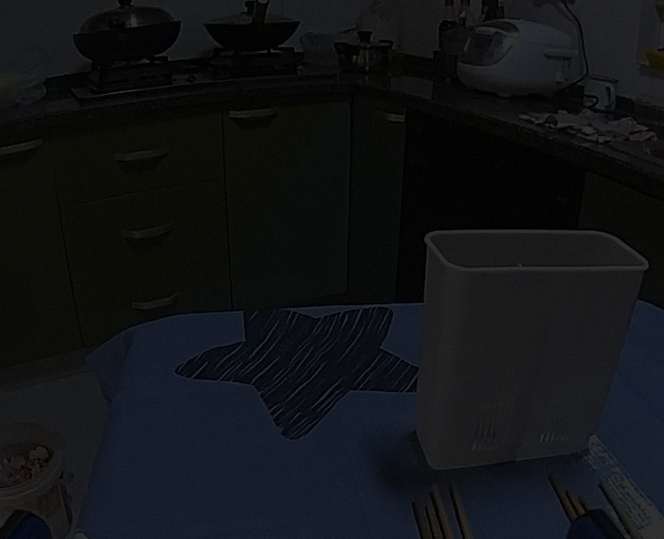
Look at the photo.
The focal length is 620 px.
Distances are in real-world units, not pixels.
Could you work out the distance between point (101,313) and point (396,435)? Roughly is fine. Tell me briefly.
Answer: My estimate is 1.5 meters.
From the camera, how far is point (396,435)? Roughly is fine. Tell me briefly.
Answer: Roughly 0.5 meters.
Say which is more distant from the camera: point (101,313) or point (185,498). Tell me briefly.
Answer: It's point (101,313).
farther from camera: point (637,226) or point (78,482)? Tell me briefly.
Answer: Point (78,482).
